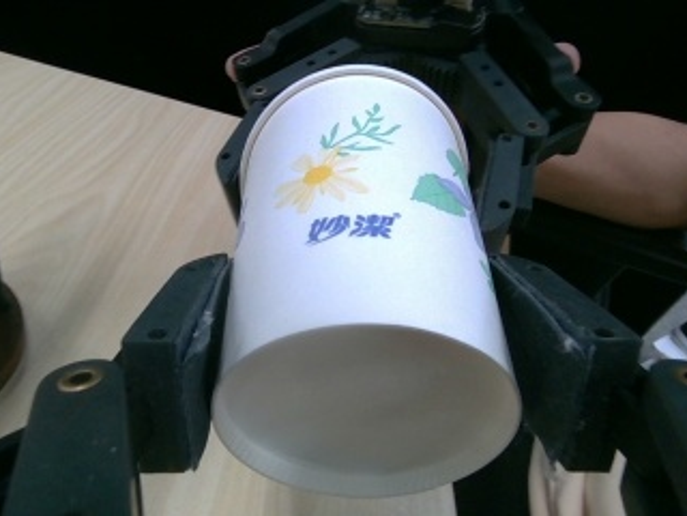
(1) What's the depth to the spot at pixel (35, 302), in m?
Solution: 0.23 m
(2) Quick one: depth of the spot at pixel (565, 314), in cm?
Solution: 8 cm
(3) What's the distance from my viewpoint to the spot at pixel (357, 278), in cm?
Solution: 7 cm
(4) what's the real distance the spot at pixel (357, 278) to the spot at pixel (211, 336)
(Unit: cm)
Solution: 3 cm
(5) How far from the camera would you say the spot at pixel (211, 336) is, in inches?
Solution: 3 in
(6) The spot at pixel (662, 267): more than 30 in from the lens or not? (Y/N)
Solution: N
